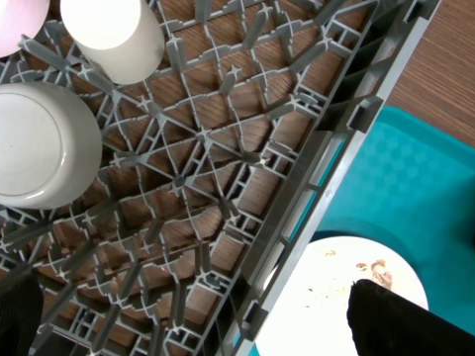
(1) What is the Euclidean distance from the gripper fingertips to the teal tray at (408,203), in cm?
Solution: 34.7 centimeters.
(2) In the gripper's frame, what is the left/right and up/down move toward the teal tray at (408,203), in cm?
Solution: Right 23.3 centimeters, down 10.7 centimeters.
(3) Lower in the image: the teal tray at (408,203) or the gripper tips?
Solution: The gripper tips.
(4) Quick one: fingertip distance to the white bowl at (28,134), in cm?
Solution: About 21.4 centimeters.
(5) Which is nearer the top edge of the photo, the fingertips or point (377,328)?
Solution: The fingertips.
